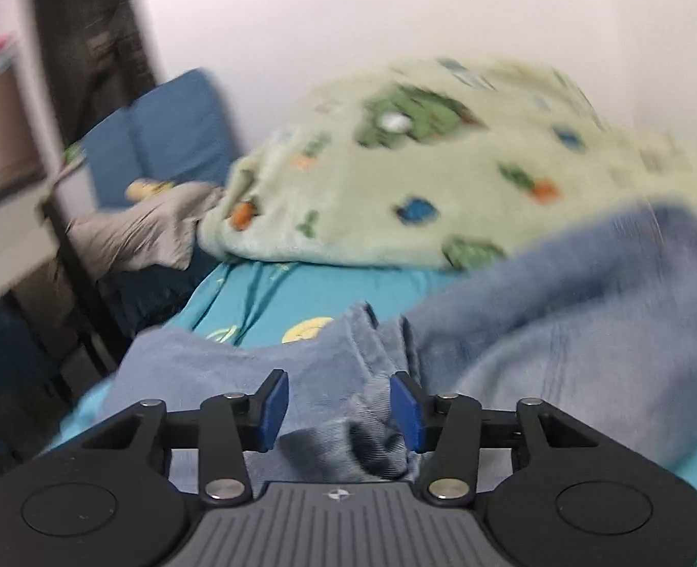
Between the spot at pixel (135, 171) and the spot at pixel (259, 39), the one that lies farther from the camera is the spot at pixel (135, 171).
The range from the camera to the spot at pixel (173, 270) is 89 cm.
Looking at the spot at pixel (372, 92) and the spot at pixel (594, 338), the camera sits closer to the spot at pixel (594, 338).
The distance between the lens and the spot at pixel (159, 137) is 109 cm.
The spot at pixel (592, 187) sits 37 cm from the camera.
